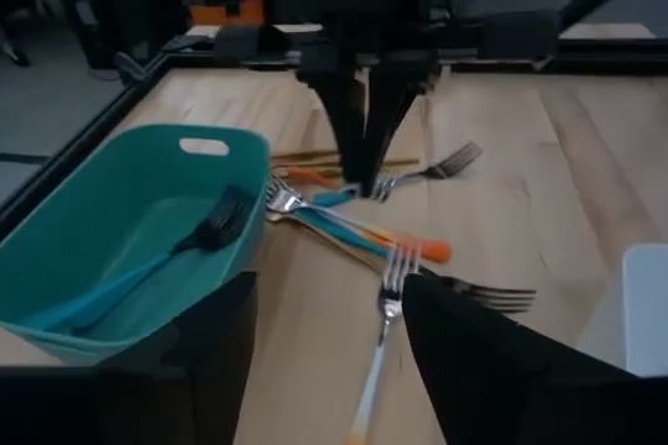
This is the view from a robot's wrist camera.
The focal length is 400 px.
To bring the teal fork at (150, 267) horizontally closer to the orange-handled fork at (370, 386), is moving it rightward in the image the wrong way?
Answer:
no
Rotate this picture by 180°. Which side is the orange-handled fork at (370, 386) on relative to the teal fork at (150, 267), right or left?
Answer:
left
